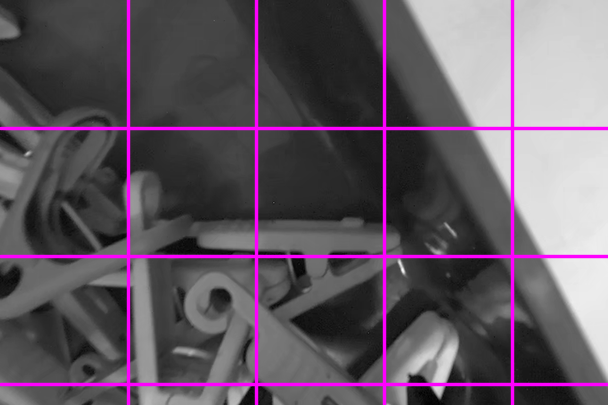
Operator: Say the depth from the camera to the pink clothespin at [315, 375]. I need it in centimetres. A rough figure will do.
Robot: 9 cm
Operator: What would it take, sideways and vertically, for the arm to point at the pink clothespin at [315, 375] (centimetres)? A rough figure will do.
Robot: left 1 cm; up 1 cm
